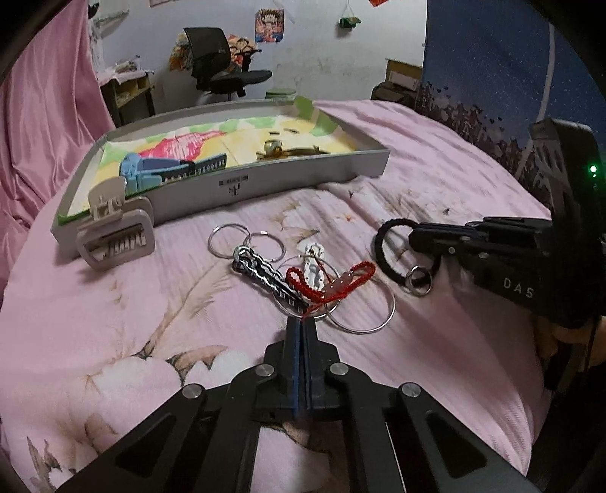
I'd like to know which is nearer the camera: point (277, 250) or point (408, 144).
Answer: Point (277, 250).
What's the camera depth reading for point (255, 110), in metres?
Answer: About 0.339 m.
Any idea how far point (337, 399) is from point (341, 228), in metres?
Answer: About 0.132 m.
